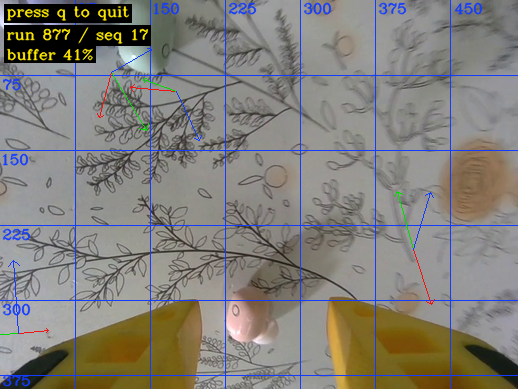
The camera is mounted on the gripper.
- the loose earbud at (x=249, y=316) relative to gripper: 5 mm left, 21 mm down and 20 mm forward
